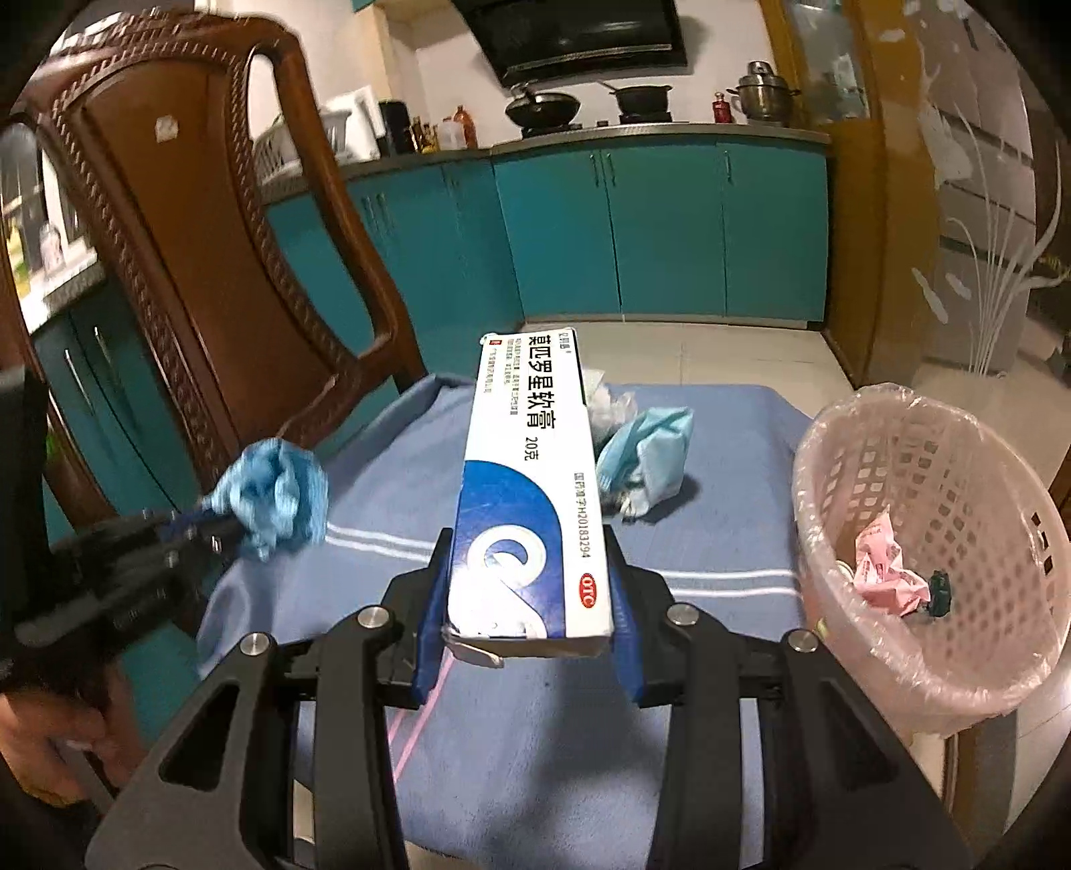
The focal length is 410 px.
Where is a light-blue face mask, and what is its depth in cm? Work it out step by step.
Position in the image: (641, 463)
Endpoints: (630, 518), (651, 408)
Apparent size = √((651 - 630)² + (518 - 408)²) = 112 px
Real size ≈ 7.9 cm
Depth = focal length · real size / apparent size = 410 · 7.9 / 112 = 28.9 cm
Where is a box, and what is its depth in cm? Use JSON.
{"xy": [529, 587], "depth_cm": 9.3}
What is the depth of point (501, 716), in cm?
18.7
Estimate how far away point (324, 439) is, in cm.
34.9
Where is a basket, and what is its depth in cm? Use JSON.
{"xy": [273, 149], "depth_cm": 64.0}
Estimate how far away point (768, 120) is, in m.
1.12
